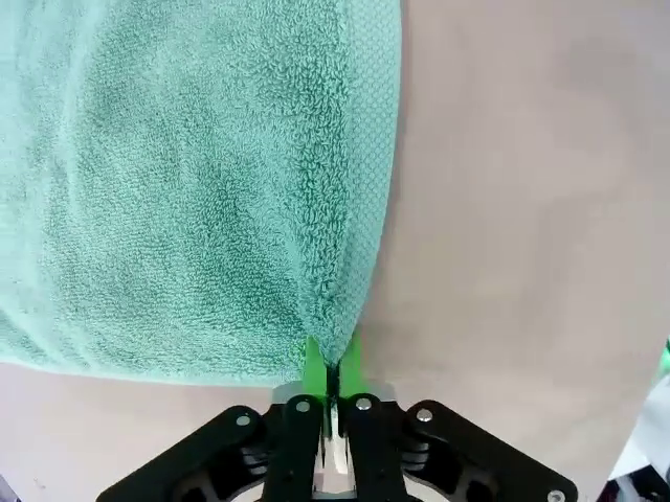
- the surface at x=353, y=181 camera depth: 13.1cm.
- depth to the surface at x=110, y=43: 12.2cm.
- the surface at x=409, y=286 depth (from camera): 14.9cm.
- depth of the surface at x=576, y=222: 13.5cm.
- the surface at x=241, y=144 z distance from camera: 13.5cm.
